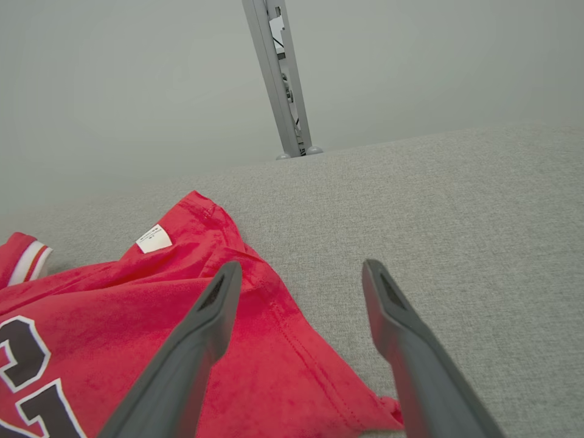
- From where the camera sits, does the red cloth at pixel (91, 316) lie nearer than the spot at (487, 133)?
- yep
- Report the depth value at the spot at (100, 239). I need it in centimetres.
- I'd say 32.2 cm.
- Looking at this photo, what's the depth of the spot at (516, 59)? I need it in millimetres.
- 538 mm or so.
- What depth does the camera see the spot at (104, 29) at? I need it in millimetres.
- It's about 552 mm away.
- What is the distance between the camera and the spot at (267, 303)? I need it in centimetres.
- 18.5 cm, roughly.
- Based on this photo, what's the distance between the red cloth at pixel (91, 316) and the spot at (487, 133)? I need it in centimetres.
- Looks like 41.4 cm.
